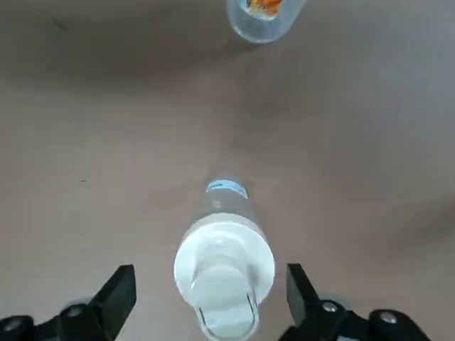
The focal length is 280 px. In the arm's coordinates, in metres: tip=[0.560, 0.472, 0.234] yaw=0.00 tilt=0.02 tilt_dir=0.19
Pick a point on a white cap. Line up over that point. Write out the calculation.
White cap: at (224, 266)
Spot straight below the gripper: (213, 268)
Error right in the picture ≈ 0.006 m
Error up in the picture ≈ 0.016 m
Picture right, in the arm's axes = (cos(yaw), sin(yaw)) = (cos(0.00), sin(0.00)) = (1.000, 0.000)
Picture up, in the arm's axes = (-sin(yaw), cos(yaw)) = (0.000, 1.000)
Move = error right · picture right + error up · picture up = 0.006 · (1.000, 0.000) + 0.016 · (0.000, 1.000) = (0.006, 0.016) m
Goal = tip + move = (0.560, 0.472) + (0.006, 0.016) = (0.566, 0.488) m
Distance to move = √(0.006² + 0.016²) = 0.017 m
Lined up before the move (within 0.02 m)? 0.017 < 0.02, so yes
